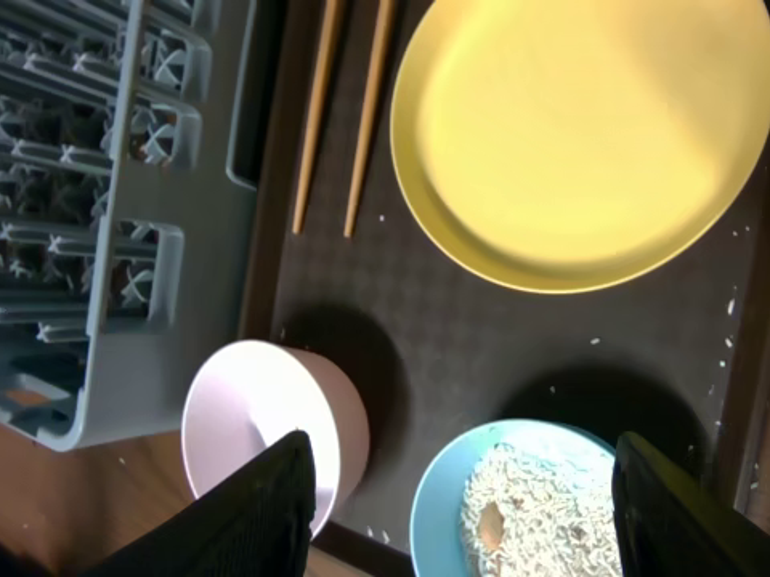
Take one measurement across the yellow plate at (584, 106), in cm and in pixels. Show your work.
Actual size ~ 17.9 cm
Edge pixels: (392, 146), (762, 146)
Apparent size = 762 - 392 = 370 px
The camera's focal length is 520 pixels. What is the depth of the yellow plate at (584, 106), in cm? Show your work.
Distance = focal length * actual size / apparent size = 520 * 17.9 / 370 = 25.2 cm
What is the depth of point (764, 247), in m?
0.23
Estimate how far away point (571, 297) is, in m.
0.26
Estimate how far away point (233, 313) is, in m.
0.34
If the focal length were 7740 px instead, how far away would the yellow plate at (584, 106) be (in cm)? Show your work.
Distance = focal length * actual size / apparent size = 7740 * 17.9 / 370 = 374.4 cm
